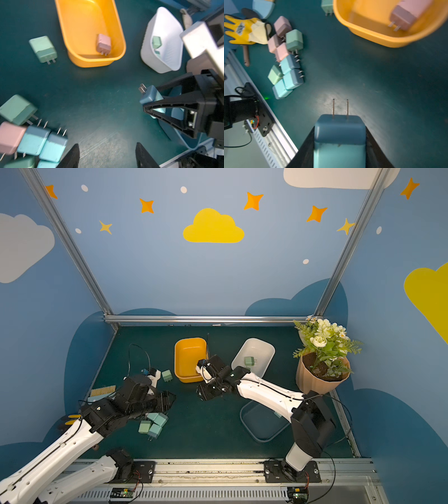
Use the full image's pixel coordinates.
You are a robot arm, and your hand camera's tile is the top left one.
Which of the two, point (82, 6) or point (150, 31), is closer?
point (82, 6)

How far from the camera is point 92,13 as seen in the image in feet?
1.05

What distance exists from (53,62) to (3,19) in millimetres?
136

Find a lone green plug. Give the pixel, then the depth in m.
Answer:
(42, 48), 0.214 m

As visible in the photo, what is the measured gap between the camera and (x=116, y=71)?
319mm

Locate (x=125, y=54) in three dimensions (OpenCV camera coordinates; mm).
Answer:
(47, -101, 351)

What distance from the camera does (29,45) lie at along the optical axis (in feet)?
0.74

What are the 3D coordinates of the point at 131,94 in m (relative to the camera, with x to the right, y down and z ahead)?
(0.065, 0.036, 0.327)

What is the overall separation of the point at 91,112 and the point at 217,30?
25.6 cm

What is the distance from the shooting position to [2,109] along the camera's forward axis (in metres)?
0.16

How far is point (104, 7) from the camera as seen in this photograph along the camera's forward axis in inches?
12.47

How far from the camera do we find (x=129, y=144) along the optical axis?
11.29 inches

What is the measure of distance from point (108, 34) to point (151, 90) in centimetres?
23.9

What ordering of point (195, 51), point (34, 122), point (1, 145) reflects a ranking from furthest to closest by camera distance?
point (34, 122)
point (1, 145)
point (195, 51)

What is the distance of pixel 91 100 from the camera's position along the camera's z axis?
0.26 meters

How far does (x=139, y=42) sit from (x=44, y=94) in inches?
14.72

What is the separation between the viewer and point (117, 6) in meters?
0.38

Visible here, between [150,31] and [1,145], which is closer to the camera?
[1,145]
